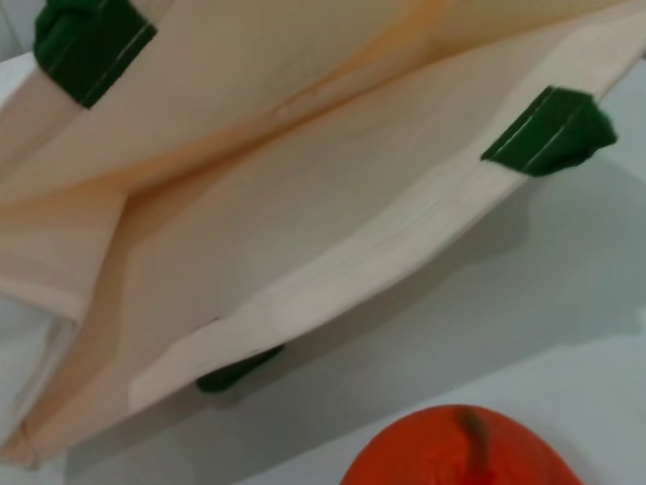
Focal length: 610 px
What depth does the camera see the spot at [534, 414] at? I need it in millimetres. 271 mm.
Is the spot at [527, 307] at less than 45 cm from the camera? Yep.
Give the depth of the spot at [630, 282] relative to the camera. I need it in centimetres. 31.2 cm.
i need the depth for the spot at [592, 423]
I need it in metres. 0.262 m.
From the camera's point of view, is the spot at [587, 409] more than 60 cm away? Nope.
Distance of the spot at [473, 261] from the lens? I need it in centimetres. 34.6 cm.
